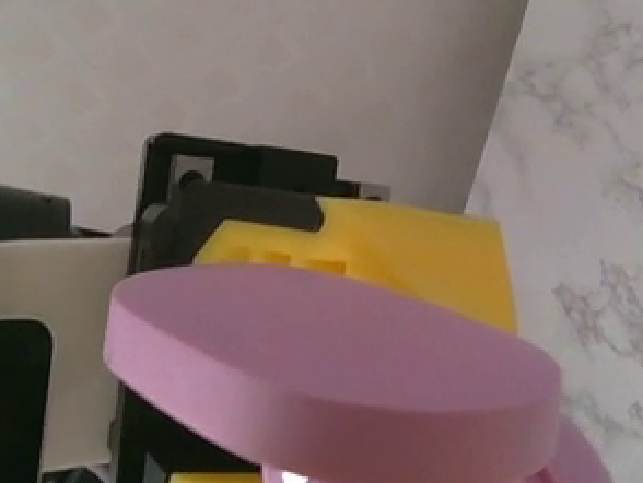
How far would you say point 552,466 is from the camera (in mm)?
98

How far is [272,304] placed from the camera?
103mm

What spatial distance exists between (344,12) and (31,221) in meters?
0.54

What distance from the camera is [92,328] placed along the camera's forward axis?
0.19 metres

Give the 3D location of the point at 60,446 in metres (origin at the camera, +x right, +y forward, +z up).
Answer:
(-0.055, 0.185, -0.043)

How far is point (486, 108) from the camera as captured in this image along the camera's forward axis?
805 millimetres

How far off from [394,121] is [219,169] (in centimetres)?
60.3

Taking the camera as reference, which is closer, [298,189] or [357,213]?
[357,213]

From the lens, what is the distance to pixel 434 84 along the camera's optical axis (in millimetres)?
783

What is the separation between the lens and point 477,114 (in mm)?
805

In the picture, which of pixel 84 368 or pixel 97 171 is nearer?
pixel 84 368

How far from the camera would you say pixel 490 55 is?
788mm

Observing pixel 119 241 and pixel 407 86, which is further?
pixel 407 86

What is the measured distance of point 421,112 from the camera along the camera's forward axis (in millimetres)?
789

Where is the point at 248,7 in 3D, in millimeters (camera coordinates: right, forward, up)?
(-59, 706, 192)

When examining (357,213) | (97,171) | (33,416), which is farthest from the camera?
(97,171)

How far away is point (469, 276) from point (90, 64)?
0.60 m

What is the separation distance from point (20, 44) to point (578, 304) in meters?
0.46

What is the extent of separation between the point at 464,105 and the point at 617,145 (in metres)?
0.24

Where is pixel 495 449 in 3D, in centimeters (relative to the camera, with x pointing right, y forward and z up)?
(1.6, 7.8, -1.9)

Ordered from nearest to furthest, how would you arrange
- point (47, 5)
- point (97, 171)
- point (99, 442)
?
point (99, 442)
point (47, 5)
point (97, 171)

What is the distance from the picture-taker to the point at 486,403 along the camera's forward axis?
0.08m

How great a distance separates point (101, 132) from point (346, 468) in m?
0.66
